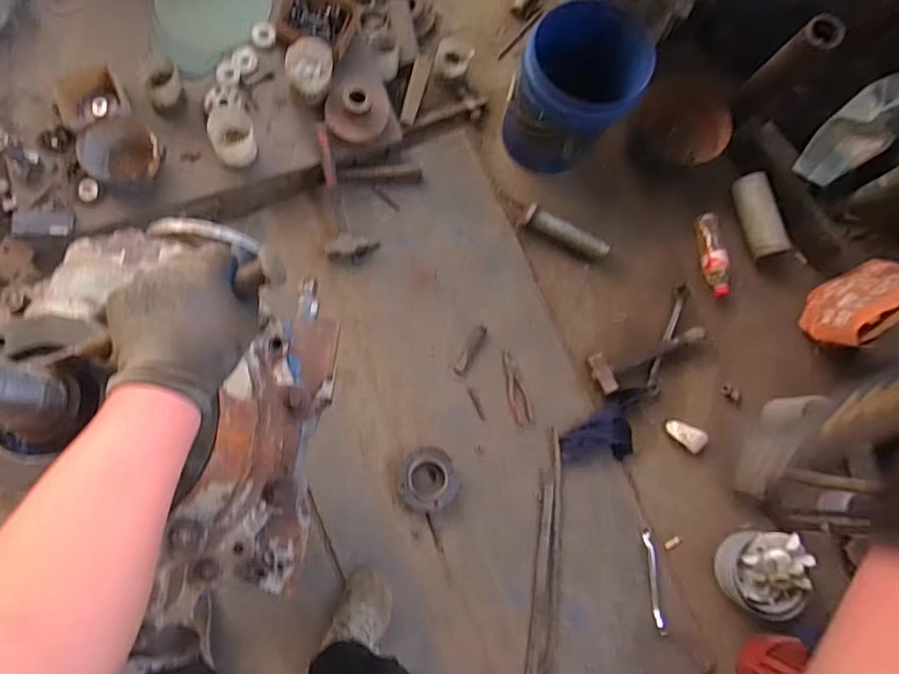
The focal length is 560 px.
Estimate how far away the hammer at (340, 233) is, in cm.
142.3
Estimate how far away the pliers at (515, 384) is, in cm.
141.9
